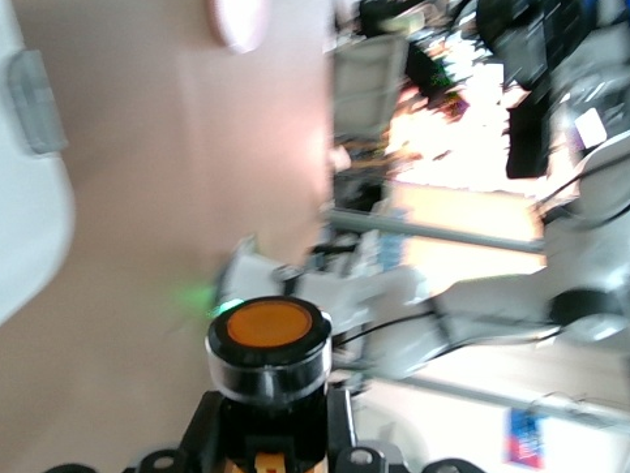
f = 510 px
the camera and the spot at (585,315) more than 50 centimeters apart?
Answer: Yes
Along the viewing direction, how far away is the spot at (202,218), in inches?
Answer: 34.6
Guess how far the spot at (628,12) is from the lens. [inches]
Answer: 14.6
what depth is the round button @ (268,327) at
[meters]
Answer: 0.150
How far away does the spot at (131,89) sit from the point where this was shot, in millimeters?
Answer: 641
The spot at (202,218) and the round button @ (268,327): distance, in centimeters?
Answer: 75.4
